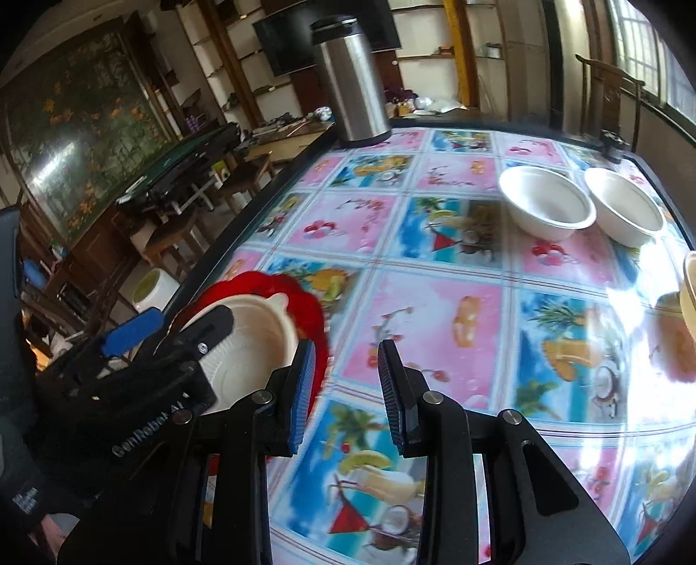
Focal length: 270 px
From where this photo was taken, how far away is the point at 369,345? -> The point at 369,345 has a depth from the camera of 0.239 meters.
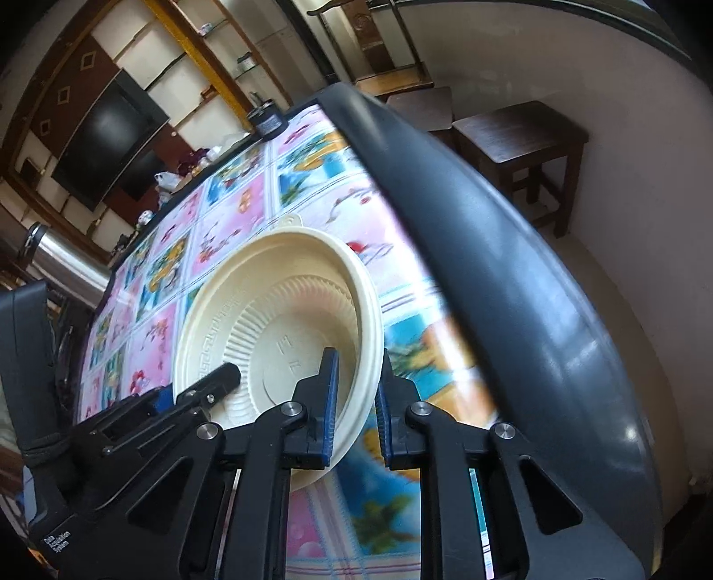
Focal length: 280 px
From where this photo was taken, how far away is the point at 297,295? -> The point at 297,295 has a depth from the camera of 0.175 meters.
